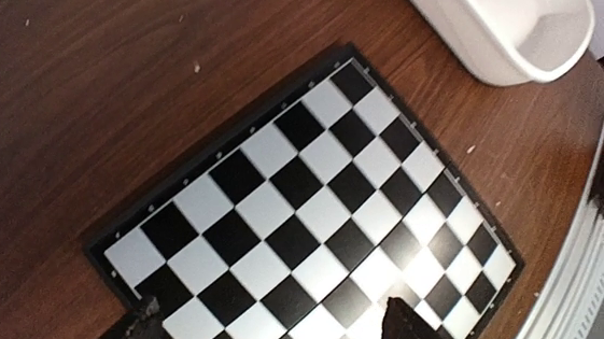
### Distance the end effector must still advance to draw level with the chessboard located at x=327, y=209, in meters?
It's 0.155 m.

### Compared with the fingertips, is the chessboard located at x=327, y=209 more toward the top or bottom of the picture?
The chessboard located at x=327, y=209 is closer to the top edge than the fingertips.

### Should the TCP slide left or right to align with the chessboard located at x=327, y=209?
Right!

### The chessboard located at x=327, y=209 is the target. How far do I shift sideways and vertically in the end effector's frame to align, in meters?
It's 0.041 m right and 0.076 m down.

